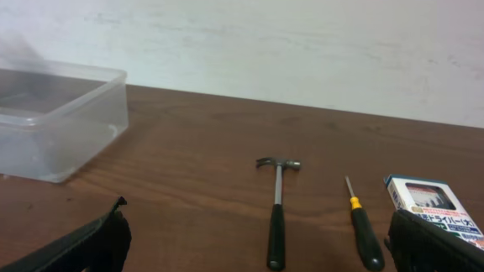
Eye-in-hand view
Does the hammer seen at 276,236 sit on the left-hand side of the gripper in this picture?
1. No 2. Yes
1.
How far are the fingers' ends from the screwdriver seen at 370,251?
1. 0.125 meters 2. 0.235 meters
2.
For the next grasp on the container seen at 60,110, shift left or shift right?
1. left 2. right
1.
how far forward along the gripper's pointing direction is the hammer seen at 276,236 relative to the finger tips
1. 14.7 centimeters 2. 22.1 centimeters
1.
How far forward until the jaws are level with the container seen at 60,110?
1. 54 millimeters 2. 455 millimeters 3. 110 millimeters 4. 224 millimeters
4.
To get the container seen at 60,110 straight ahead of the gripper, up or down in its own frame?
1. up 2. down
2.
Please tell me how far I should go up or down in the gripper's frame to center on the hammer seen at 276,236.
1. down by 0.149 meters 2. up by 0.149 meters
1.
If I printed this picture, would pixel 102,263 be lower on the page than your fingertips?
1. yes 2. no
1.
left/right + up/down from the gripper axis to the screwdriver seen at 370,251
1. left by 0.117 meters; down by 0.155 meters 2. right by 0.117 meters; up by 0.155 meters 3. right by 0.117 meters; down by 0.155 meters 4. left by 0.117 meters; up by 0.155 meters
3.
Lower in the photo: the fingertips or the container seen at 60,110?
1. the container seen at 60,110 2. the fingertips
2.
